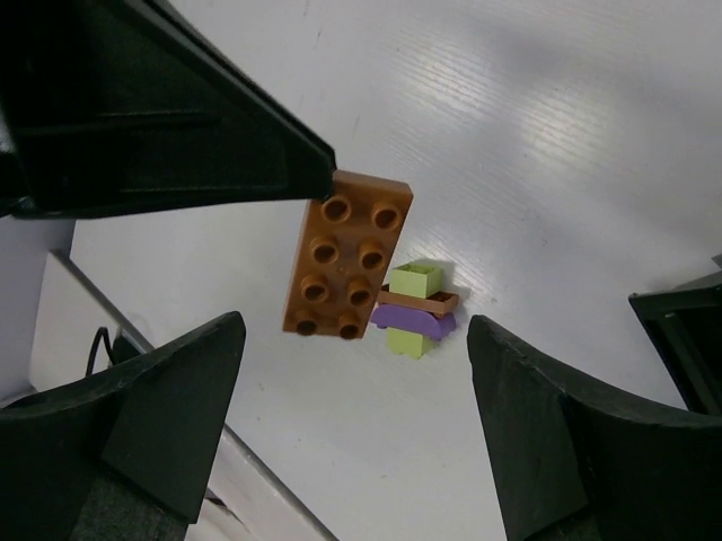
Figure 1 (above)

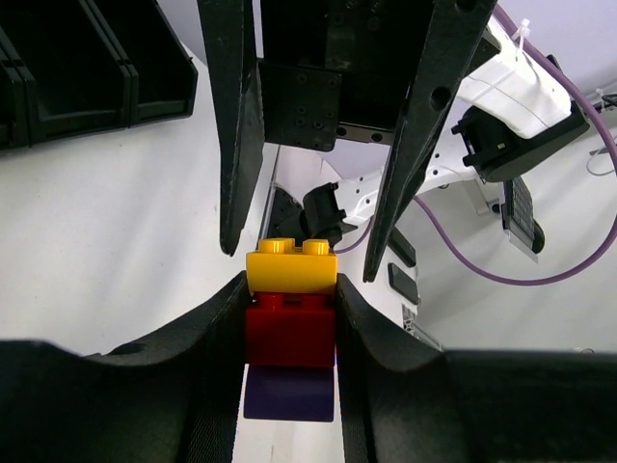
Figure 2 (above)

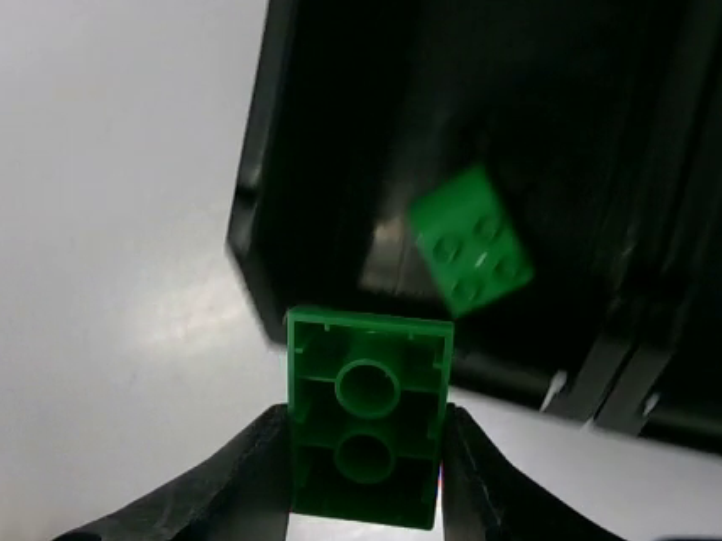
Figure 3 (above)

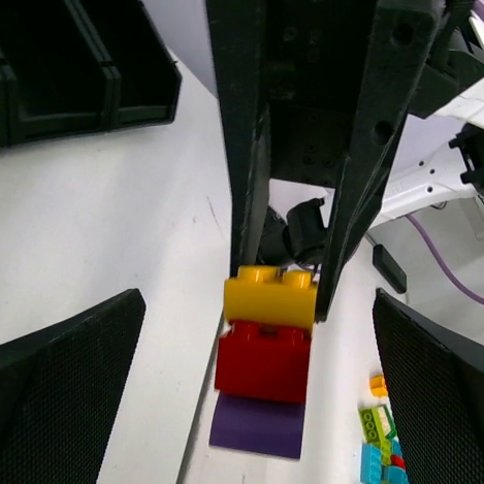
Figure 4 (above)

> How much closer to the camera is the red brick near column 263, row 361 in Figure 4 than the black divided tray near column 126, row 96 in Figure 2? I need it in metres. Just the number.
0.307
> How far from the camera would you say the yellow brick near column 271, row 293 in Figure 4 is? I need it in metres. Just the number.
0.140
